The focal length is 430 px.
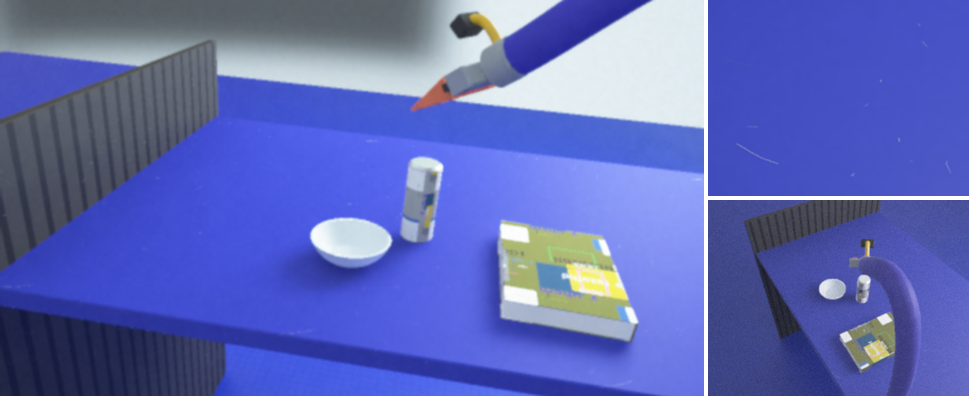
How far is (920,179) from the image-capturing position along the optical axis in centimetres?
39.4

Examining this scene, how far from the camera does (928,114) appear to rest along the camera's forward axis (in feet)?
1.446

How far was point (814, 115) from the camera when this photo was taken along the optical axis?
1.369ft

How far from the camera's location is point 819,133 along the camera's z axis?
0.406 metres

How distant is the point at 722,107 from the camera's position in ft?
1.327

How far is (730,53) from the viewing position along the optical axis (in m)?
0.448

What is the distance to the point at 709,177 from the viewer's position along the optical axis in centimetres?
35.9
